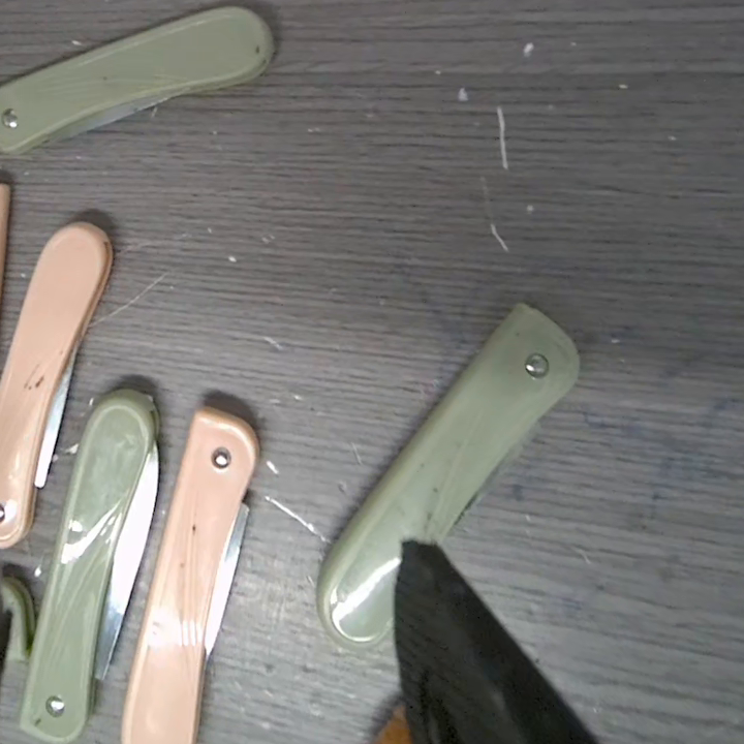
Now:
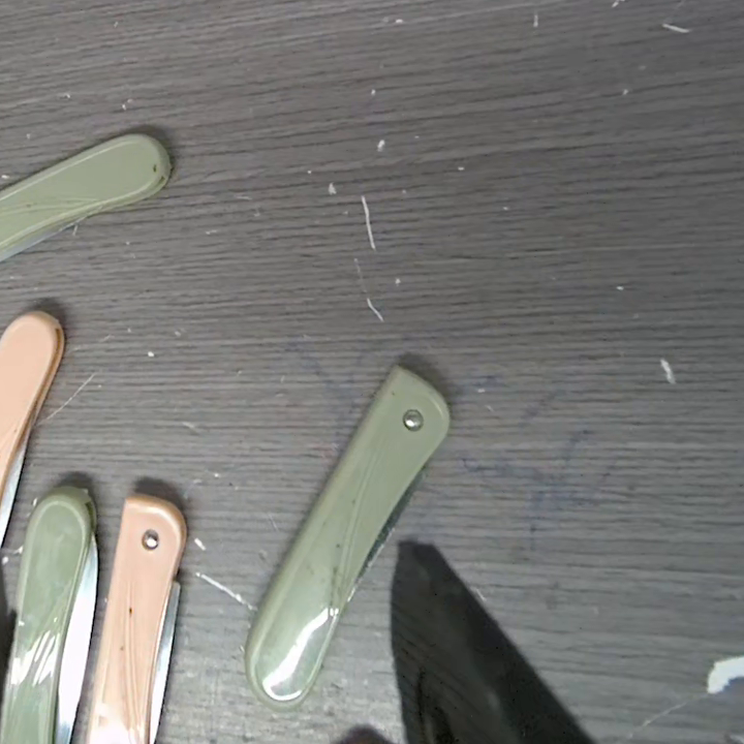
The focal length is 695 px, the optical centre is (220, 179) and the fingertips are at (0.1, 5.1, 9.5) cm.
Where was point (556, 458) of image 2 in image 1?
[694, 424]
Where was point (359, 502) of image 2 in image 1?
[464, 446]
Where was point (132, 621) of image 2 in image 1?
[195, 539]
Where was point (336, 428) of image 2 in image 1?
[440, 363]
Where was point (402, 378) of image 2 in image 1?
[528, 318]
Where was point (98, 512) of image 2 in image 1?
[162, 421]
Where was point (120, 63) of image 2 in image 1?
out of view
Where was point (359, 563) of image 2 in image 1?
[456, 511]
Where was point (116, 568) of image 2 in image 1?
[180, 483]
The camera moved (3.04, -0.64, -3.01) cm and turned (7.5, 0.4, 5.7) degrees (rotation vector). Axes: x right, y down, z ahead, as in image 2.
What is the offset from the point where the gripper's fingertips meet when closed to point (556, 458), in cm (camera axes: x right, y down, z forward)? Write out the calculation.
Match in image 1: (694, 424)
Lens distortion: small
With the camera's turn undone = (694, 424) rotated by (-7.5, -0.4, -5.7) degrees = (739, 478)
Parallax in x = 739 - 556 = 183 px
Pixels from centre = 739 - 220 = 519 px
Depth = (focal length × move right - pixels from centre × move ahead) / parallax = (695 × 3.04 - 519 × (-3.01)) / 183 = (2112.8 - (-1562.19)) / 183 = 3674.99 / 183 = 20.1 cm
Right of the camera ≈ 9.8 cm
Down from the camera ≈ 7.5 cm
Offset = (right, down, depth) - fingertips = (9.8, 7.5, 20.1) - (0.1, 5.1, 9.5) = (9.7, 2.4, 10.6) cm
Between the fingers? no
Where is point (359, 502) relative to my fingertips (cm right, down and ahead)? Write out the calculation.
Match in image 1: (464, 446)
Lens distortion: small
With the camera's turn undone = (464, 446) rotated by (-7.5, -0.4, -5.7) degrees = (504, 528)
Parallax in x = 504 - 359 = 145 px
Pixels from centre = 504 - 220 = 284 px
Depth = (focal length × move right - pixels from centre × move ahead) / parallax = (695 × 3.04 - 284 × (-3.01)) / 145 = (2112.8 - (-854.84)) / 145 = 2967.64 / 145 = 20.5 cm
Right of the camera ≈ 4.1 cm
Down from the camera ≈ 8.9 cm
Offset = (right, down, depth) - fingertips = (4.1, 8.9, 20.5) - (0.1, 5.1, 9.5) = (4.0, 3.8, 11.0) cm
Between the fingers? no
